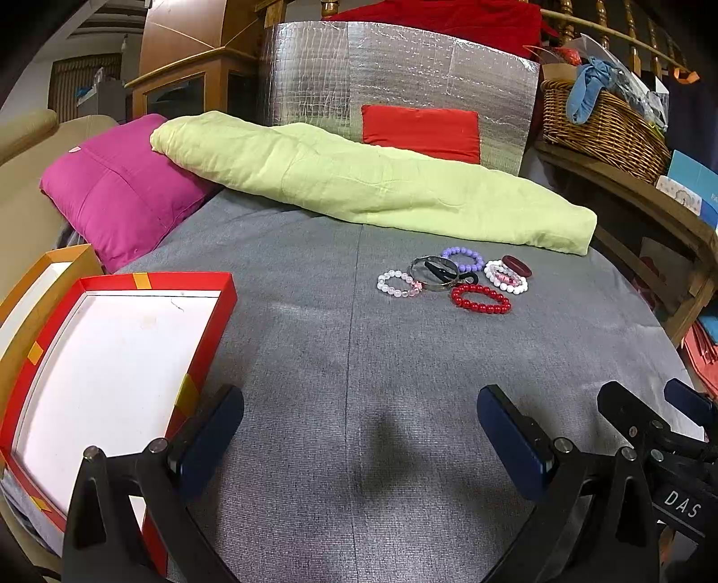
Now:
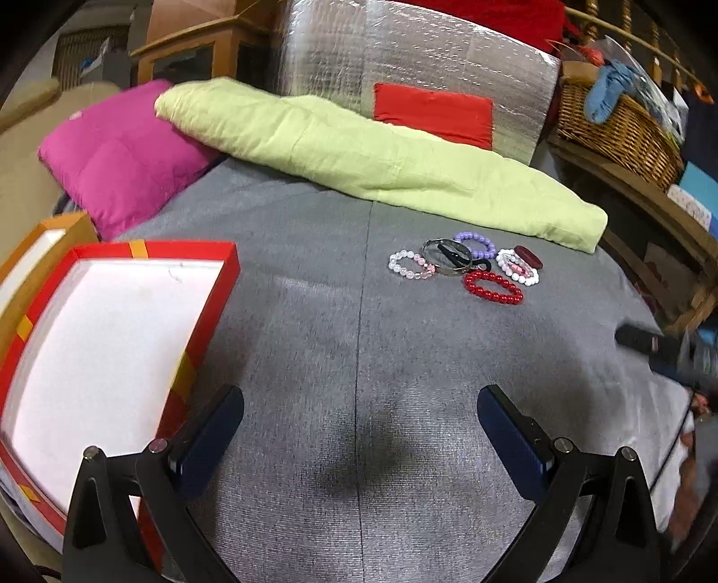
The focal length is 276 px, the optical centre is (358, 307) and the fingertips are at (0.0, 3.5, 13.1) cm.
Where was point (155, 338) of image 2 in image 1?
[160, 363]
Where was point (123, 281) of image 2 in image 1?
[128, 311]
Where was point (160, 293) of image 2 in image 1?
[163, 321]
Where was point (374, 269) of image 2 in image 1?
[364, 290]
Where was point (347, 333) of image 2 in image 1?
[337, 352]
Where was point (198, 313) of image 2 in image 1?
[198, 339]
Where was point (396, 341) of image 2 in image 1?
[385, 357]
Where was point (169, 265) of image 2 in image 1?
[170, 295]
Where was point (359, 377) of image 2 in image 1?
[349, 392]
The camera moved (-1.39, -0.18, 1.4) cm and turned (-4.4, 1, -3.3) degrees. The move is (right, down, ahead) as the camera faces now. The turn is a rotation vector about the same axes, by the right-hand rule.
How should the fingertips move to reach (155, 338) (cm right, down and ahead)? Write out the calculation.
In image 1: (160, 363)
Lens distortion: too large to triangulate
Depth by eye ≈ 17.2 cm
Right of the camera ≈ -15.8 cm
Down from the camera ≈ 2.4 cm
Offset = (right, down, depth) - fingertips = (-15.8, 2.4, 17.2) - (0.0, 3.5, 13.1) = (-15.8, -1.1, 4.1) cm
Between the fingers? no
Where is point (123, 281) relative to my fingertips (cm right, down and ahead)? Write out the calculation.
In image 1: (128, 311)
Lens distortion: too large to triangulate
Depth by eye ≈ 20.7 cm
Right of the camera ≈ -24.3 cm
Down from the camera ≈ -2.7 cm
Offset = (right, down, depth) - fingertips = (-24.3, -2.7, 20.7) - (0.0, 3.5, 13.1) = (-24.3, -6.2, 7.6) cm
Between the fingers? no
